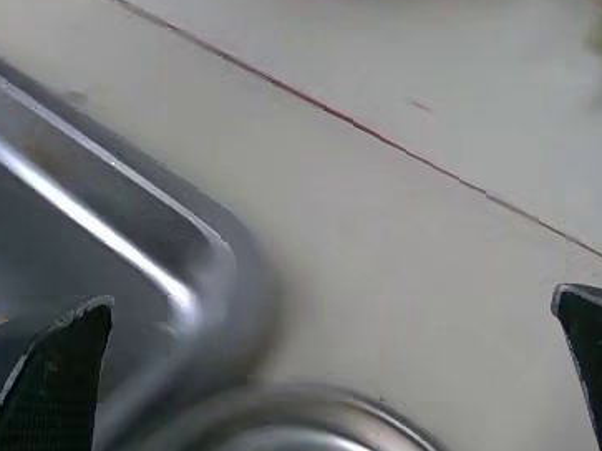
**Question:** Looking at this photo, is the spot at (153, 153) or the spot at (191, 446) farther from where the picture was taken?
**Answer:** spot at (153, 153)

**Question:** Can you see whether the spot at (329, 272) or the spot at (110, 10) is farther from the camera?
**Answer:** spot at (110, 10)

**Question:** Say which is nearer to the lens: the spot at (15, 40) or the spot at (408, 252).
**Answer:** spot at (408, 252)

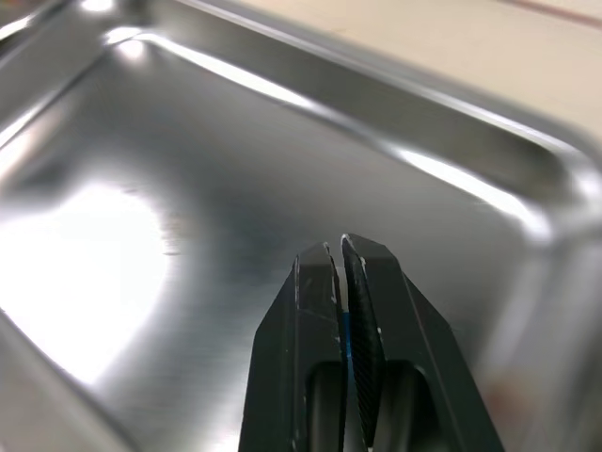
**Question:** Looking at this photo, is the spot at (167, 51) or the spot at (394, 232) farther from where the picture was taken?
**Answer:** spot at (167, 51)

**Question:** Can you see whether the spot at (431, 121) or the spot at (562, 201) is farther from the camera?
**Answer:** spot at (431, 121)

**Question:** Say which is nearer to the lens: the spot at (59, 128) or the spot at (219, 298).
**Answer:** spot at (219, 298)

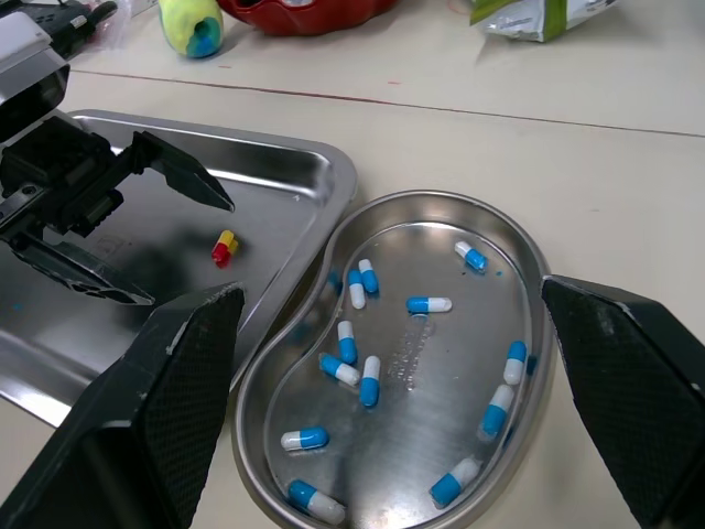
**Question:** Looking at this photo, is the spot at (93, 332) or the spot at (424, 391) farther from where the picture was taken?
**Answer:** spot at (93, 332)

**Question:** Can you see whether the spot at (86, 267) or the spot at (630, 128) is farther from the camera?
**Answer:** spot at (630, 128)

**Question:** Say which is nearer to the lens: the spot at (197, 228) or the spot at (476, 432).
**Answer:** spot at (476, 432)

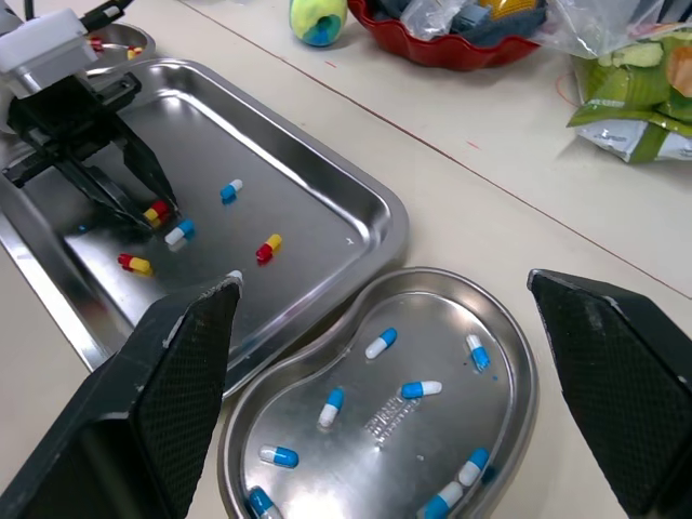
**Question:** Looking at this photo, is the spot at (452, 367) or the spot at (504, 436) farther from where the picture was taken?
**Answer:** spot at (452, 367)

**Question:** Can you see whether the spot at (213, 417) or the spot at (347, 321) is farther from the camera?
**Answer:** spot at (347, 321)

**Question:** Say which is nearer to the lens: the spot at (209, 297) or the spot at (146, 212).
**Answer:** spot at (209, 297)

